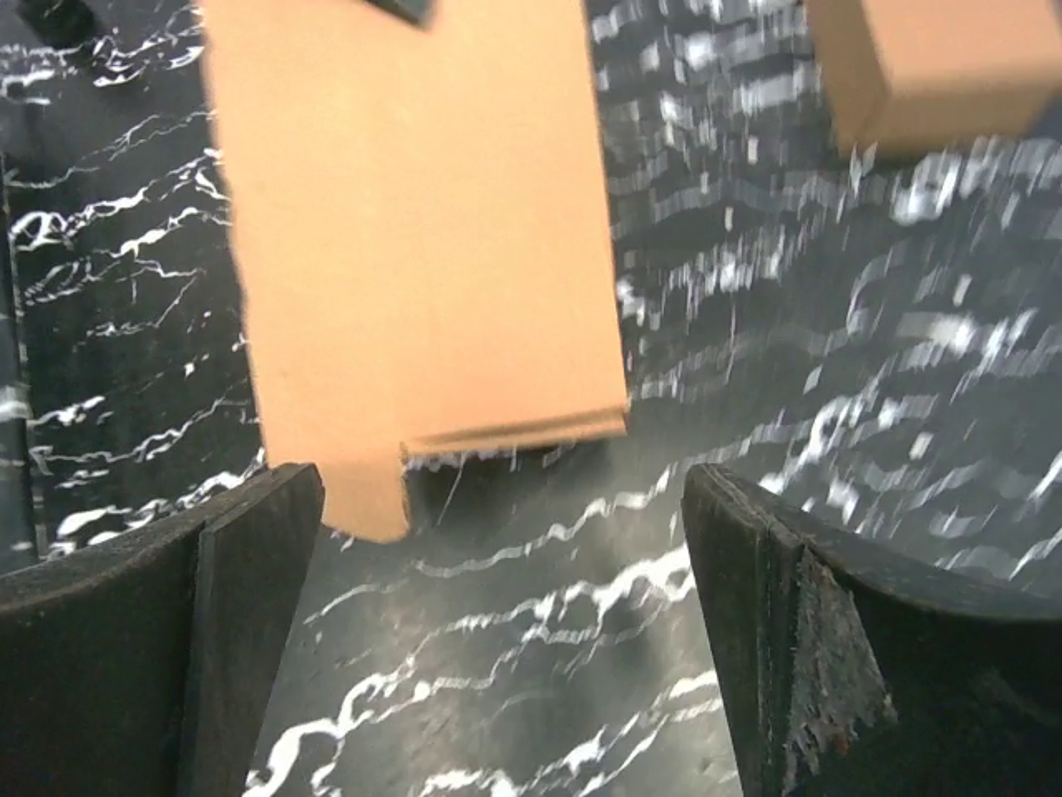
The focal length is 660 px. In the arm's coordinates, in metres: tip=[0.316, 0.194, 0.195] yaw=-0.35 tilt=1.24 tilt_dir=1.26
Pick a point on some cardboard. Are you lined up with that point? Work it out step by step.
Cardboard: pixel (422, 244)
Going straight down, the gripper lands at: (545, 567)
Offset right in the picture ≈ -0.035 m
Offset up in the picture ≈ 0.099 m
Picture right, in the arm's axes = (cos(yaw), sin(yaw)) = (cos(-0.35), sin(-0.35)) = (0.939, -0.343)
Picture up, in the arm's axes = (-sin(yaw), cos(yaw)) = (0.343, 0.939)
Move = offset right × picture right + offset up × picture up = -0.035 × (0.939, -0.343) + 0.099 × (0.343, 0.939) = (0.001, 0.105) m
Target = tip + move = (0.316, 0.194) + (0.001, 0.105) = (0.317, 0.299) m
Length of the move = √(0.001² + 0.105²) = 0.105 m
Lined up (within 0.02 m)? 0.105 ≥ 0.02, so no
